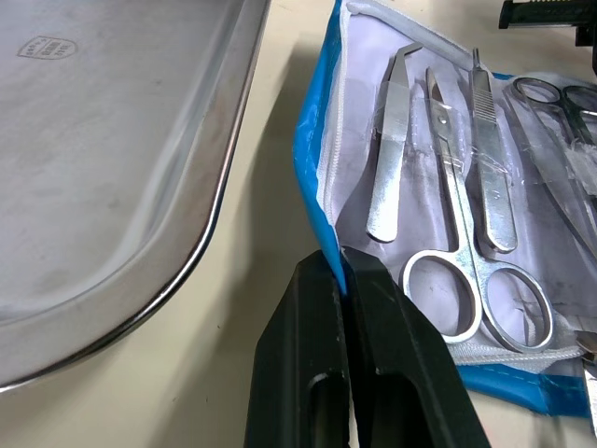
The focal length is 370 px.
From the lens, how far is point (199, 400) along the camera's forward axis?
0.284 feet

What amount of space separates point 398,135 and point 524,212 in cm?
5.0

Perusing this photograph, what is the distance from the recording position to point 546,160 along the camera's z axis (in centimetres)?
13.7

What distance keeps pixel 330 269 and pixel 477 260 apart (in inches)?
2.07

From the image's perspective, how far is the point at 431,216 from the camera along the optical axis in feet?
0.38

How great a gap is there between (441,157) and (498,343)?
62 mm

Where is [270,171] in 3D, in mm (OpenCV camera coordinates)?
(-10, -19, 133)

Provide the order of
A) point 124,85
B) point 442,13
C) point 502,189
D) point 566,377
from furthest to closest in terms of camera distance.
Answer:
1. point 442,13
2. point 124,85
3. point 502,189
4. point 566,377

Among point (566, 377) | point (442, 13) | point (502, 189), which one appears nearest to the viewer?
point (566, 377)

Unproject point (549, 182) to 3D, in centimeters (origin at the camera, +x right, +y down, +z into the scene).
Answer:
(8.8, -1.4, 12.9)

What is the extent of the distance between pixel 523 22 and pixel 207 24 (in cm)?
17.4

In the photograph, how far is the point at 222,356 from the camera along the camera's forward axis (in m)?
0.09

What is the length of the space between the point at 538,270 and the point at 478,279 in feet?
0.08

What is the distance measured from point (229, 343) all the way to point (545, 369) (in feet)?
0.28

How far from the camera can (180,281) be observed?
8.3 cm

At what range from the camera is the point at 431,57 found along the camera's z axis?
162 millimetres

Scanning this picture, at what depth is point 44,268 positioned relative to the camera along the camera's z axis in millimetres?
99

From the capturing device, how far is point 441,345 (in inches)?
2.54

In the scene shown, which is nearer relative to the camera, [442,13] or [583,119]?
[583,119]

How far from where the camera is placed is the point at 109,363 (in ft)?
0.29

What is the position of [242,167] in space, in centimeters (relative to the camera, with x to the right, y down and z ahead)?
(-2.1, -2.0, 13.3)

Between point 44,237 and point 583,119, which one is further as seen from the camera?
point 583,119

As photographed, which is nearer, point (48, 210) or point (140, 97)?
point (48, 210)
